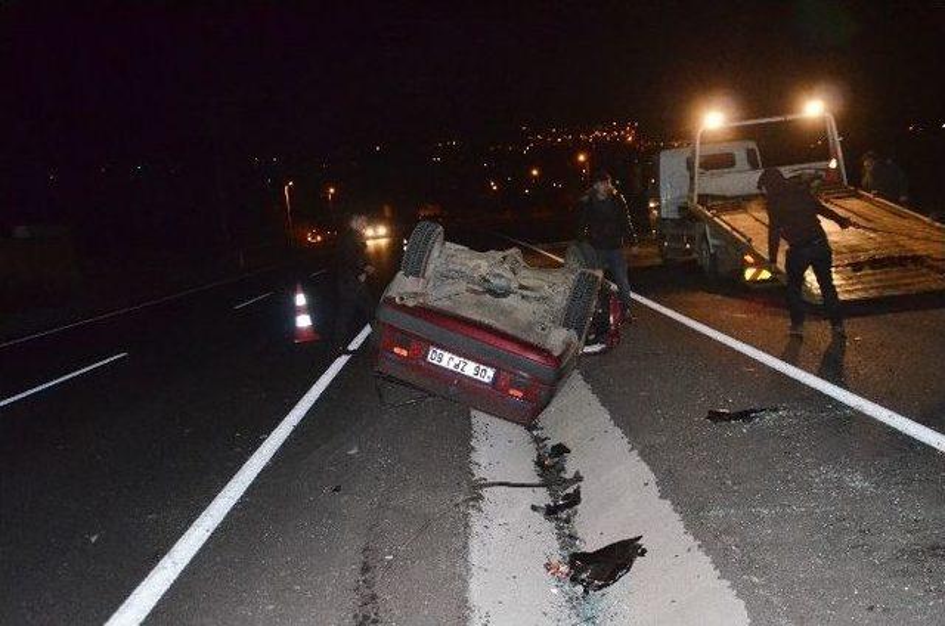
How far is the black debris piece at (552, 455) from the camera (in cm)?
567.6
